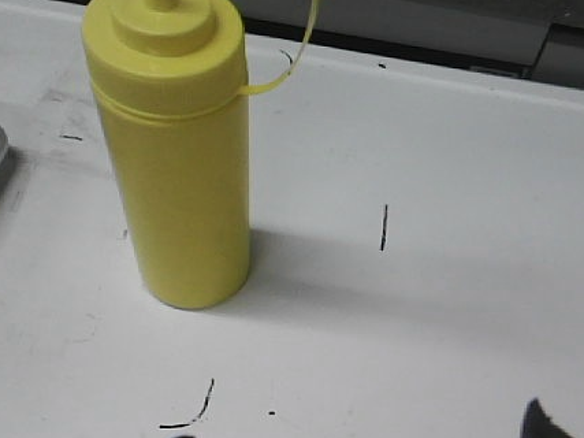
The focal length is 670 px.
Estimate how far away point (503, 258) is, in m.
0.433
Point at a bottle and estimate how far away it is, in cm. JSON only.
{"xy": [163, 44], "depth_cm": 24.6}
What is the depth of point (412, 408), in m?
0.368
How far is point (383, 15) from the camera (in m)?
0.503
